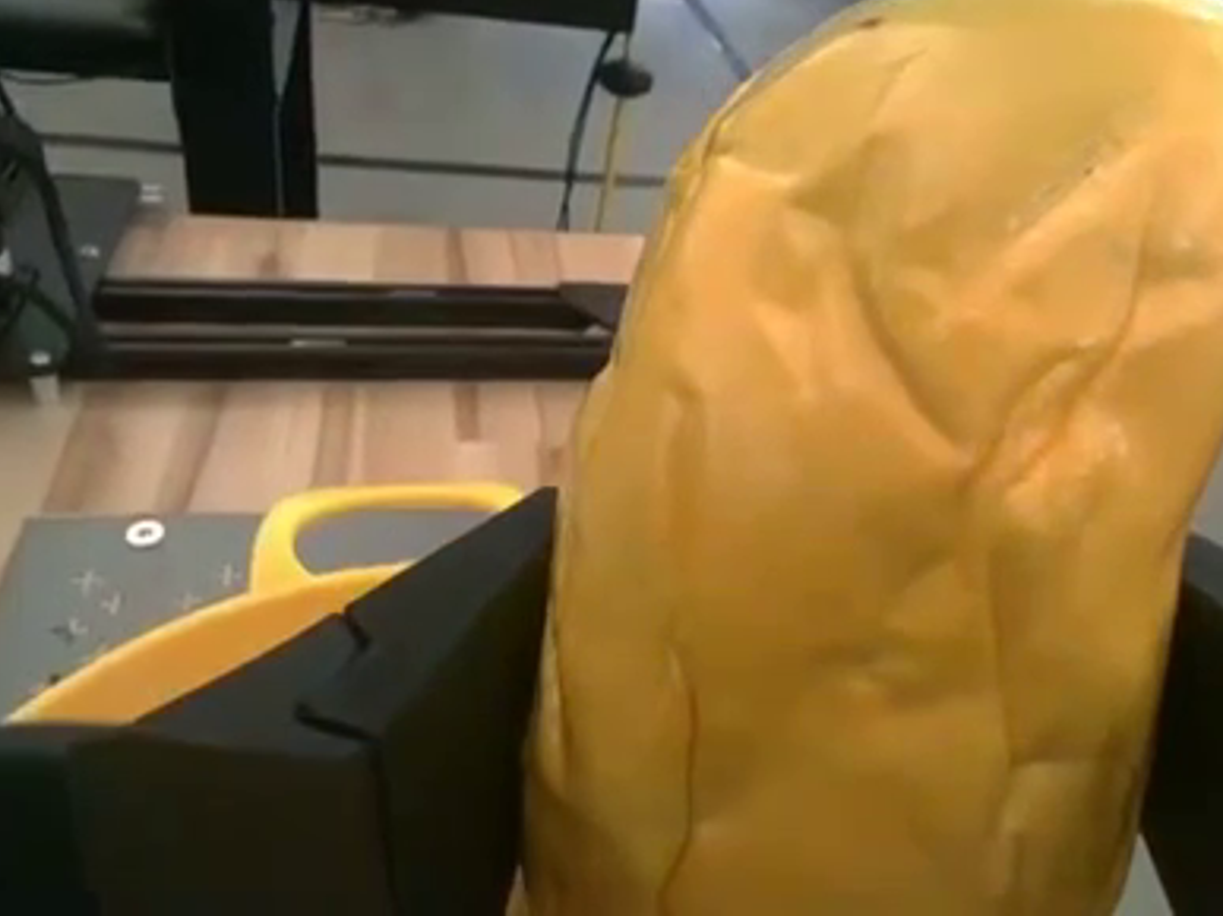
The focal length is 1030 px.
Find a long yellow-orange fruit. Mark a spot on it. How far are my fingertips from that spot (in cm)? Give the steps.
Where the fingertips would meet: pixel (843, 526), depth ≈ 10.9 cm
Long yellow-orange fruit: pixel (911, 409), depth ≈ 7.2 cm
Forward = object depth − fingertip depth = 7.2 − 10.9 = -3.7 cm
Right of the fingertips ≈ 0.1 cm
Down from the fingertips ≈ -1.5 cm
Straight-line distance = √(forward² + right² + down²) = √((-3.7)² + 0.1² + (-1.5)²) = 4.0 cm
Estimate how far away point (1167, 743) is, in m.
0.085
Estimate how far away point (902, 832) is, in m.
0.075
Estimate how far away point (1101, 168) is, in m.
0.074
